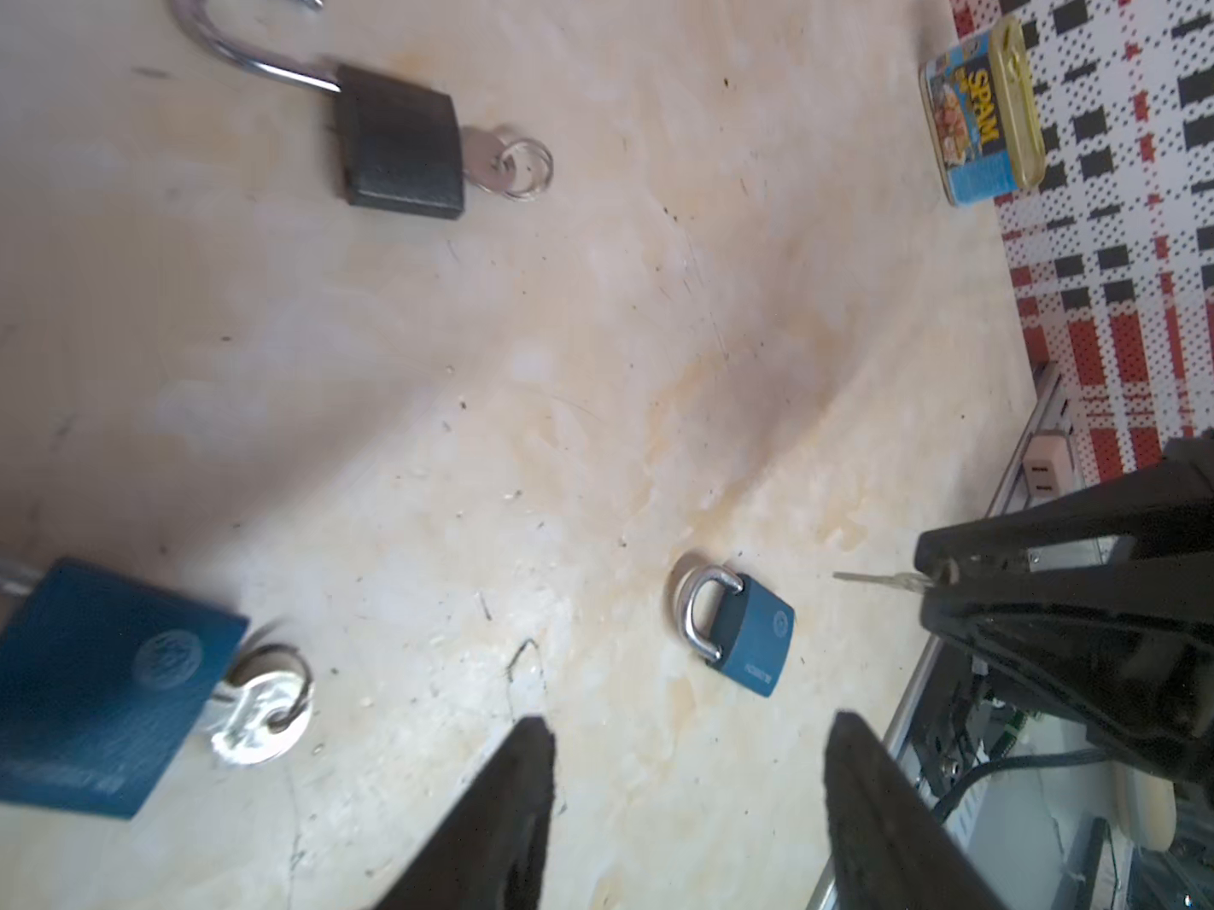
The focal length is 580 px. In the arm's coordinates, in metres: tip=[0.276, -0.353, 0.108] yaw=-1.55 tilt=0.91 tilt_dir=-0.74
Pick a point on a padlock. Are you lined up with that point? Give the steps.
Padlock: pixel (748, 646)
Spot straight below the gripper: (456, 650)
Error right in the picture ≈ 0.113 m
Error up in the picture ≈ -0.013 m
Picture right, in the arm's axes = (cos(yaw), sin(yaw)) = (cos(-1.55), sin(-1.55)) = (0.021, -1.000)
Picture up, in the arm's axes = (-sin(yaw), cos(yaw)) = (1.000, 0.021)
Move = error right × picture right + error up × picture up = 0.113 × (0.021, -1.000) + (-0.013) × (1.000, 0.021) = (-0.011, -0.113) m
New position = tip + move = (0.276, -0.353) + (-0.011, -0.113) = (0.265, -0.466) m
Length of the move = √((-0.011)² + (-0.113)²) = 0.114 m
Lined up (within 0.02 m)? 0.114 ≥ 0.02, so no
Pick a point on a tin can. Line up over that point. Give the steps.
Tin can: pixel (976, 80)
Spot straight below the gripper: (456, 650)
Error right in the picture ≈ 0.296 m
Error up in the picture ≈ 0.293 m
Picture right, in the arm's axes = (cos(yaw), sin(yaw)) = (cos(-1.55), sin(-1.55)) = (0.021, -1.000)
Picture up, in the arm's axes = (-sin(yaw), cos(yaw)) = (1.000, 0.021)
Move = error right × picture right + error up × picture up = 0.296 × (0.021, -1.000) + 0.293 × (1.000, 0.021) = (0.299, -0.290) m
New position = tip + move = (0.276, -0.353) + (0.299, -0.290) = (0.575, -0.643) m
Length of the move = √(0.299² + (-0.290)²) = 0.417 m
Lined up before moving (within 0.02 m)? 0.417 ≥ 0.02, so no
